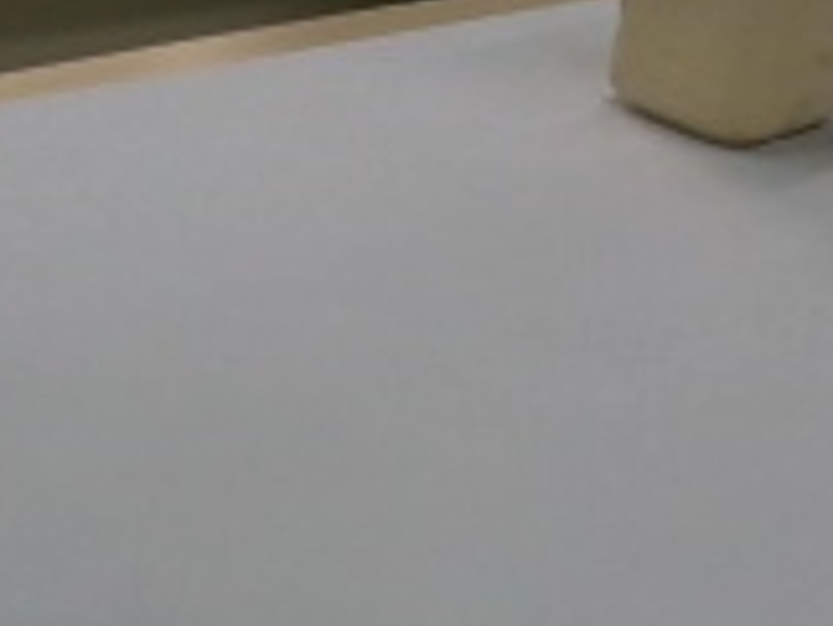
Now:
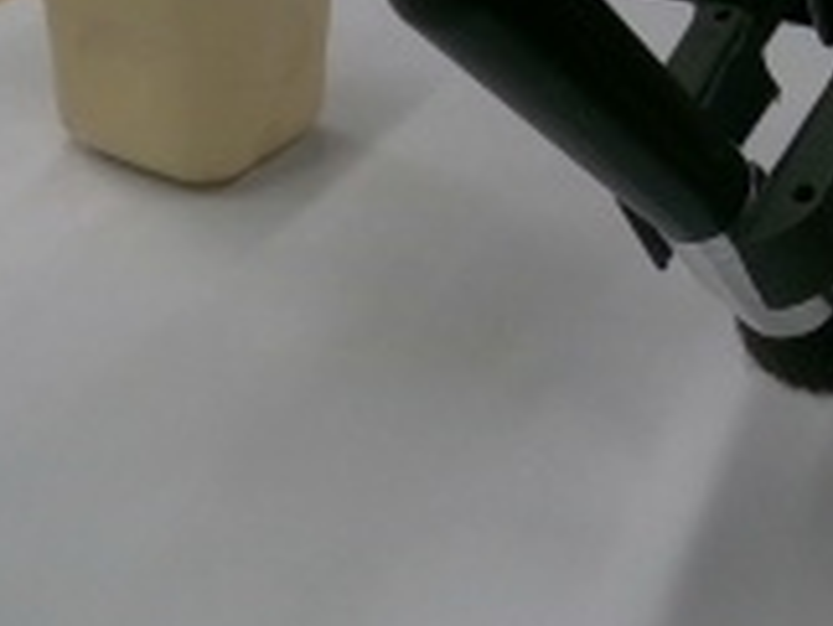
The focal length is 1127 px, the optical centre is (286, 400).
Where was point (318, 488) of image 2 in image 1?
[826, 348]
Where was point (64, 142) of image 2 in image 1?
[606, 97]
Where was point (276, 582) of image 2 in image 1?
[786, 395]
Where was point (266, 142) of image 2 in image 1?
[795, 115]
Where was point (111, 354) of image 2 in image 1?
[643, 233]
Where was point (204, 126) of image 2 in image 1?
[747, 86]
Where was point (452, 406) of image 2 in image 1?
out of view
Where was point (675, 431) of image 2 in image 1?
out of view
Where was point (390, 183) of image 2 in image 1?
out of view
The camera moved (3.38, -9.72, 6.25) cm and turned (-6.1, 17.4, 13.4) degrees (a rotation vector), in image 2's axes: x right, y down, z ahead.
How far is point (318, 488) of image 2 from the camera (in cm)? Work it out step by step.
In image 1: (826, 348)
Lens distortion: small
Corrected for the turn = (826, 348) rotated by (6.1, -17.4, -13.4) degrees = (418, 160)
Parallax in y = 160 - 488 = -328 px
Pixels from centre = 160 - 400 = -240 px
Depth = (focal length * move down - pixels from centre * move ahead) / parallax = (1127 * (-9.72) - (-240) * 6.25) / (-328) = (-10954.44 - (-1500)) / (-328) = -9454.44 / (-328) = 28.8 cm
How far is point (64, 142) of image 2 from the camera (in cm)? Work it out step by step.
In image 1: (606, 97)
Lens distortion: small
Corrected for the turn = (606, 97) rotated by (6.1, -17.4, -13.4) degrees = (171, -52)
Parallax in y = -52 - 142 = -194 px
Pixels from centre = -52 - 400 = -452 px
Depth = (focal length * move down - pixels from centre * move ahead) / parallax = (1127 * (-9.72) - (-452) * 6.25) / (-194) = (-10954.44 - (-2825)) / (-194) = -8129.44 / (-194) = 41.9 cm
